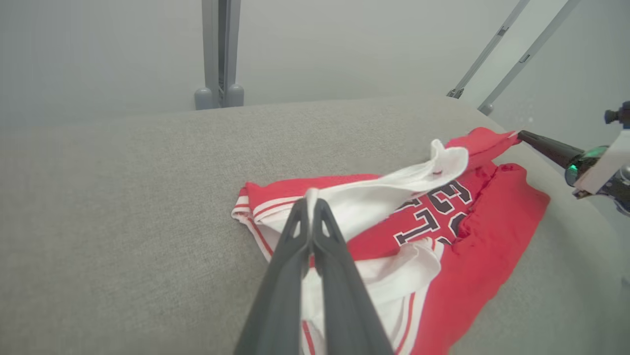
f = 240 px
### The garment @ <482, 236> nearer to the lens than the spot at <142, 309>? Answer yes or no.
no

